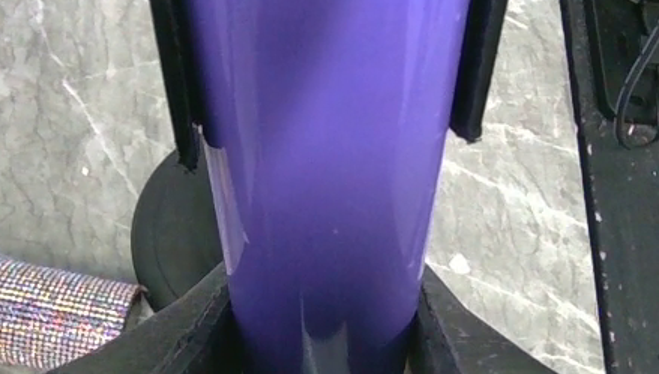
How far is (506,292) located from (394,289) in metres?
0.230

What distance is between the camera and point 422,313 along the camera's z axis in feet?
0.357

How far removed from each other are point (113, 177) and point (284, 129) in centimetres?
24.0

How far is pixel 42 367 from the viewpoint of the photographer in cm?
25.3

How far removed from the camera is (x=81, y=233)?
29.3 cm

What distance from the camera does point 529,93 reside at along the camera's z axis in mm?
353

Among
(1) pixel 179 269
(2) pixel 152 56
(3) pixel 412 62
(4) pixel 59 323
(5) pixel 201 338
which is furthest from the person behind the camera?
(2) pixel 152 56

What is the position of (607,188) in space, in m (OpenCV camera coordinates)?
(0.150, 0.001, 0.341)

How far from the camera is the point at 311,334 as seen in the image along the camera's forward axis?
0.345 feet

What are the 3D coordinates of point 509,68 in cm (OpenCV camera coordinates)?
(10.0, -6.6, 35.6)

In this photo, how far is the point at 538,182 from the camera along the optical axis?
1.107 feet

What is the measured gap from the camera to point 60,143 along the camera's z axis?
0.998ft

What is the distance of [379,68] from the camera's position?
0.245 feet

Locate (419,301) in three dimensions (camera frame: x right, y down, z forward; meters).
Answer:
(0.016, 0.021, 0.117)

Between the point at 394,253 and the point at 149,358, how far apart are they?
0.122 feet

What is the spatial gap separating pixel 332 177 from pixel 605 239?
287 millimetres

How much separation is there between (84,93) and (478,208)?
200 mm

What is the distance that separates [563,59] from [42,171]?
0.279 metres

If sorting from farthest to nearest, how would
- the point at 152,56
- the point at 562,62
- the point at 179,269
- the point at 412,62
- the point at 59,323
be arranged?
the point at 562,62 → the point at 152,56 → the point at 179,269 → the point at 59,323 → the point at 412,62

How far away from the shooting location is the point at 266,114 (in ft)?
0.267

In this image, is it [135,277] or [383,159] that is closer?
[383,159]

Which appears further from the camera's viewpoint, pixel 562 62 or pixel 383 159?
pixel 562 62

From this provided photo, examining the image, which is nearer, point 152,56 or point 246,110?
point 246,110
